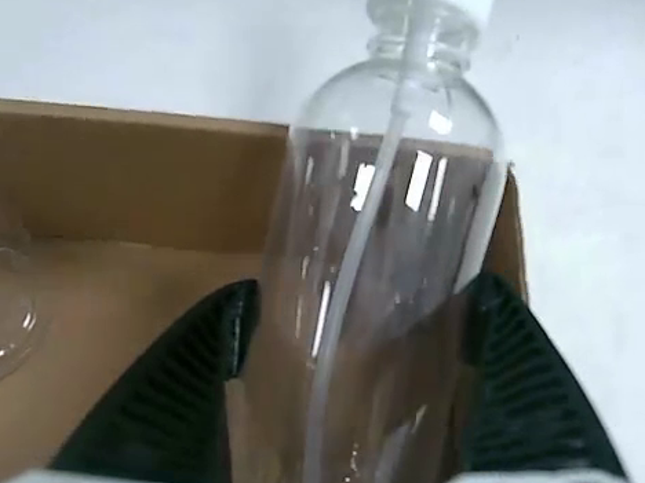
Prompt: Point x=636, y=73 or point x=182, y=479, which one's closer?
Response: point x=182, y=479

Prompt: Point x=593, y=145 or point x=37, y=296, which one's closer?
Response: point x=37, y=296

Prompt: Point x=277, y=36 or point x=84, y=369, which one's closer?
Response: point x=84, y=369

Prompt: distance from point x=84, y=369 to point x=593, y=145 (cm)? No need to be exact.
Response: approx. 18cm

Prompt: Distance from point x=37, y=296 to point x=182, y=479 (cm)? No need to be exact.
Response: approx. 11cm

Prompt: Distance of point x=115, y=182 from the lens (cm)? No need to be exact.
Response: approx. 16cm

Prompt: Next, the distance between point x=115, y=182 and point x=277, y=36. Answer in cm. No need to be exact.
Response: approx. 11cm

